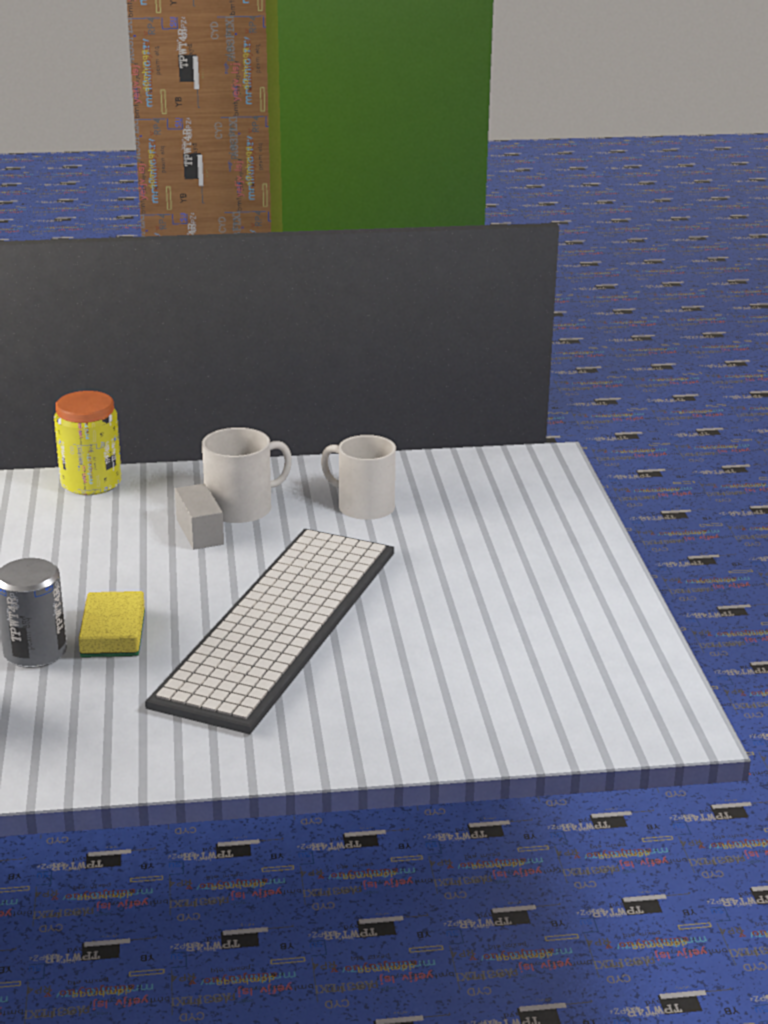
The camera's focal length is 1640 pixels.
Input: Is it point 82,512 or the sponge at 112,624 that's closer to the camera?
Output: the sponge at 112,624
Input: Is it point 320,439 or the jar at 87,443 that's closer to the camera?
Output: the jar at 87,443
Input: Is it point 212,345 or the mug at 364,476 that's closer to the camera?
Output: the mug at 364,476
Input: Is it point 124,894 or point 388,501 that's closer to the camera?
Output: point 388,501
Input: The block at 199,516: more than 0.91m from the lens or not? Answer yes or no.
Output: yes
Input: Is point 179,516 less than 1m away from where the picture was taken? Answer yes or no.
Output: no
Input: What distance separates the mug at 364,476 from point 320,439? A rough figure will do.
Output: roughly 0.5m
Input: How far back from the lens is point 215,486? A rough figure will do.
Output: roughly 2.2m
